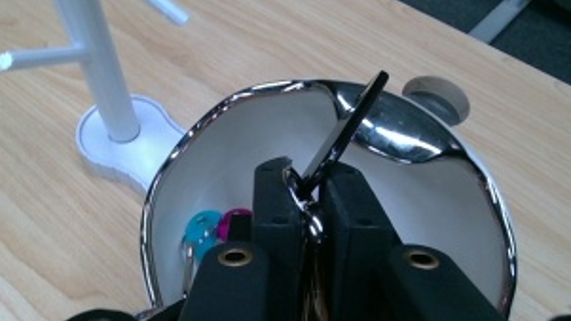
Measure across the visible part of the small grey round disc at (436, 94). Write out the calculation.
Physical span ≈ 4.8 cm
Edge pixels: (413, 79), (467, 115)
Span in pixels = sqrt((467 - 413)^2 + (115 - 79)^2) = 65 px
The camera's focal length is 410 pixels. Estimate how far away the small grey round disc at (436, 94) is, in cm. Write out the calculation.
Depth = focal length * physical span / span in pixels = 410 * 4.8 / 65 = 30.3 cm
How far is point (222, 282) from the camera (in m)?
0.068
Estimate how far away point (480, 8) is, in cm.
136.3
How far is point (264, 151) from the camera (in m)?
0.194
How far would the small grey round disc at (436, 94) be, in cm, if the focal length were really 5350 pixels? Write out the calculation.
Depth = focal length * physical span / span in pixels = 5350 * 4.8 / 65 = 395.1 cm
